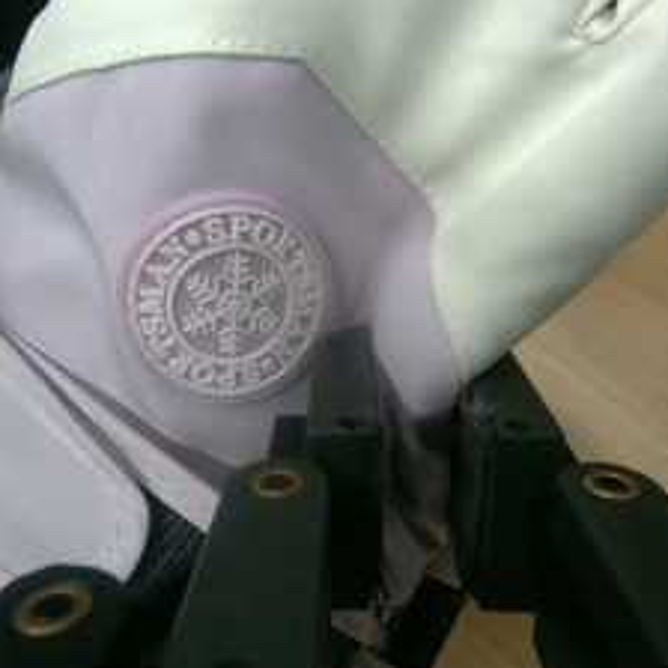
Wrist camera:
| the snowflake badge @ (225, 296)_width | 1 inch |
| camera-to-snowflake badge @ (225, 296) distance | 3 inches |
